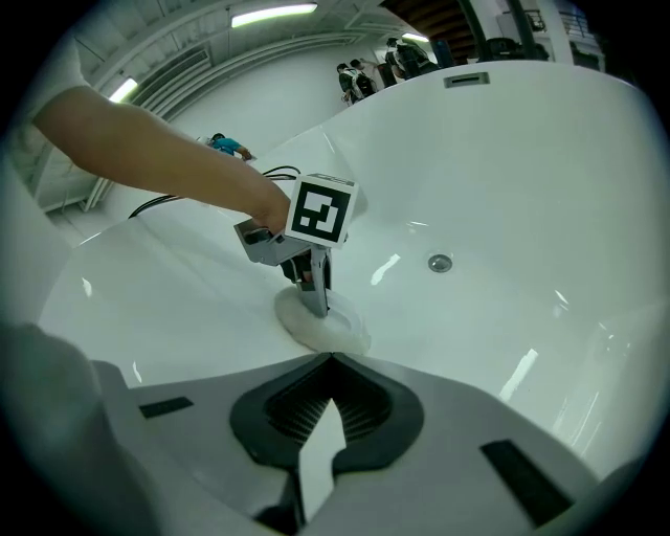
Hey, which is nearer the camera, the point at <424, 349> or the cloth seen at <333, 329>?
The cloth seen at <333, 329>.

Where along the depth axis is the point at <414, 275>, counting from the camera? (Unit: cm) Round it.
41 centimetres.

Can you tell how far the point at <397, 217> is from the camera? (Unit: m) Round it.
0.56 metres.

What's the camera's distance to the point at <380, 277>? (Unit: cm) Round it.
45 centimetres.

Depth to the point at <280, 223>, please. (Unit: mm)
175 millimetres.

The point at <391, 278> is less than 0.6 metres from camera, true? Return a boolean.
True

